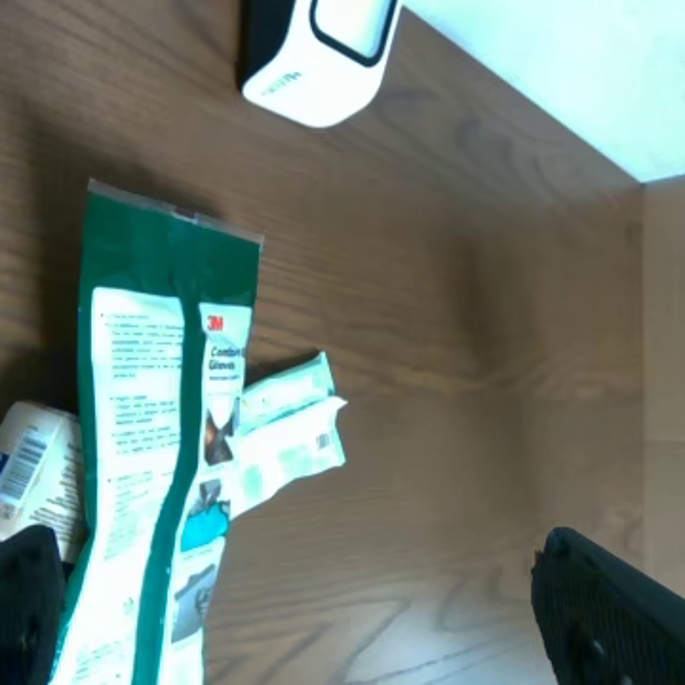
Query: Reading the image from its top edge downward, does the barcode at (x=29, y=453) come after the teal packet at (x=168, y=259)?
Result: yes
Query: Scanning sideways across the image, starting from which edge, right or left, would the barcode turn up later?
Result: right
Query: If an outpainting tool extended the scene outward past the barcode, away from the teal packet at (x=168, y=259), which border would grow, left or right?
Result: left
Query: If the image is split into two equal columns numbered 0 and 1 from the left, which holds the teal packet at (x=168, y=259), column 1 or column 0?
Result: column 0
